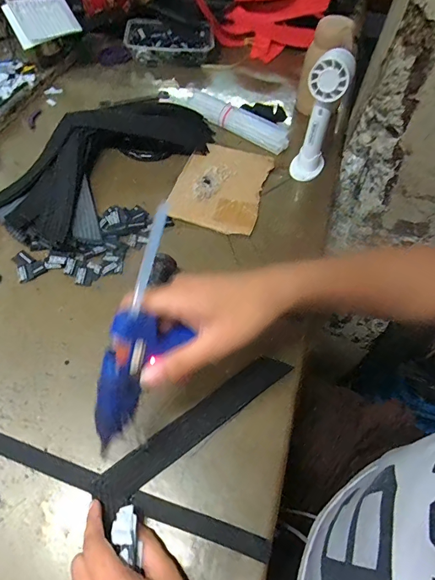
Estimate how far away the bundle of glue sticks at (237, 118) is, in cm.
61.1
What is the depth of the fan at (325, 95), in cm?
51.2
